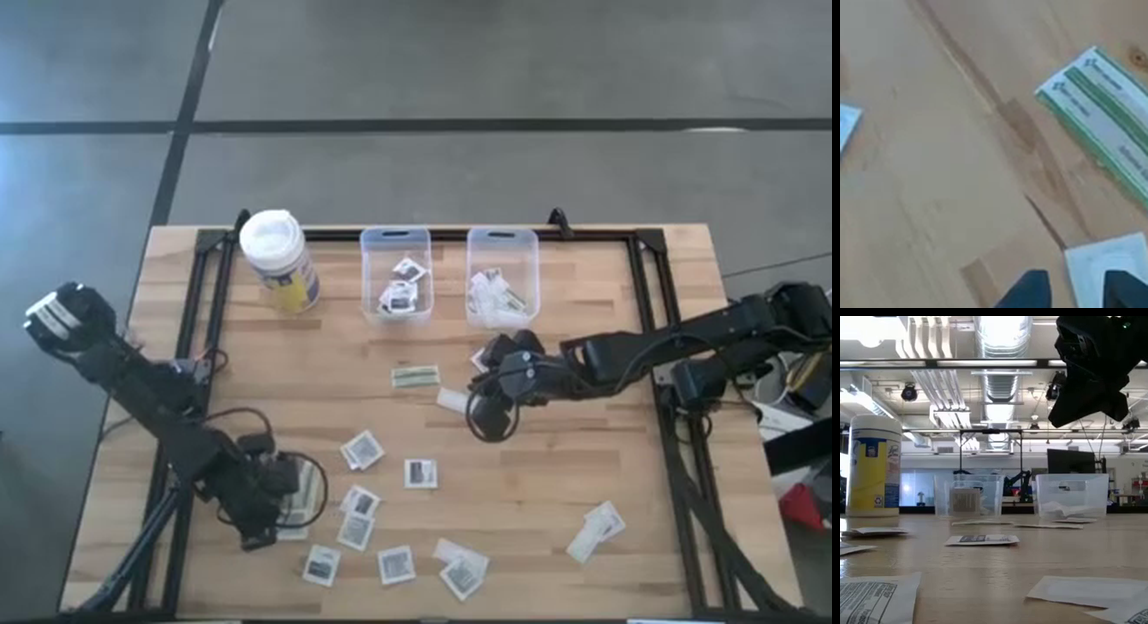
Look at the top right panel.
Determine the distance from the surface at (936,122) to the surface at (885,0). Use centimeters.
9.4
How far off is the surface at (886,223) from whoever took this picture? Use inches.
11.0
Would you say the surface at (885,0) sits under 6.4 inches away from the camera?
no
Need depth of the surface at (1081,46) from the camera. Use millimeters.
297
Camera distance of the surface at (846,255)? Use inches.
11.0
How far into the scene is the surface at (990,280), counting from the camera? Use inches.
10.0
